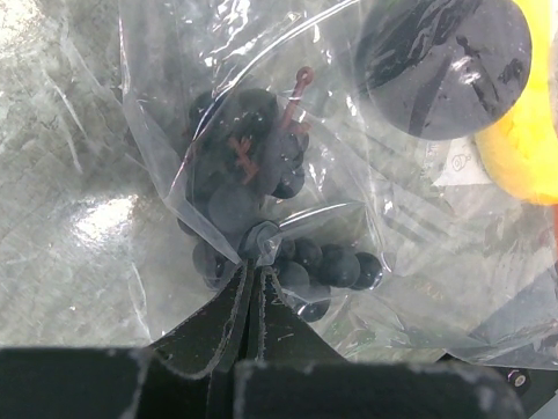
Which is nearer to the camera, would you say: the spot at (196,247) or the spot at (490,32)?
spot at (490,32)
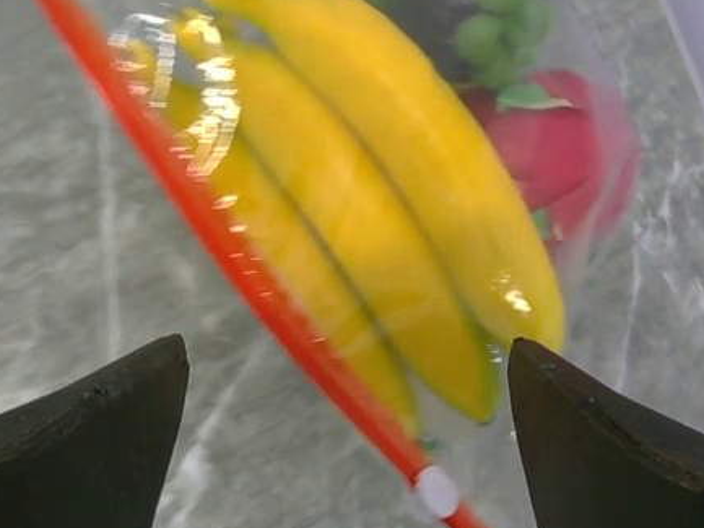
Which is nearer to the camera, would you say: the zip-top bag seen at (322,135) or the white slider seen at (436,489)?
white slider
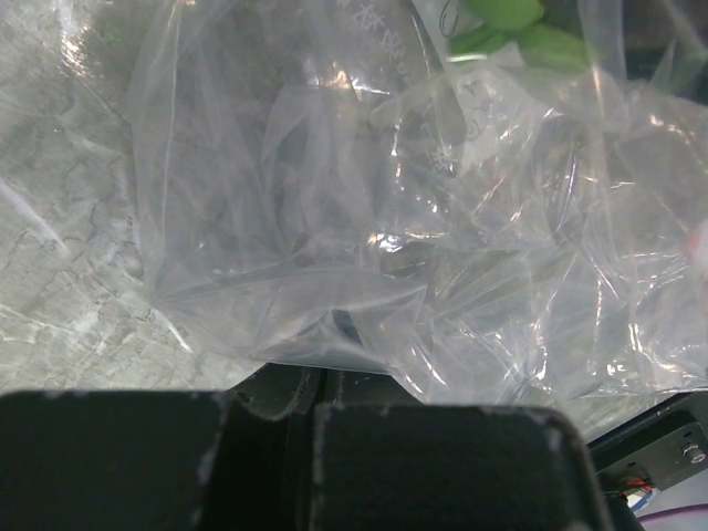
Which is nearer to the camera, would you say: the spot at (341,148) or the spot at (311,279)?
spot at (341,148)
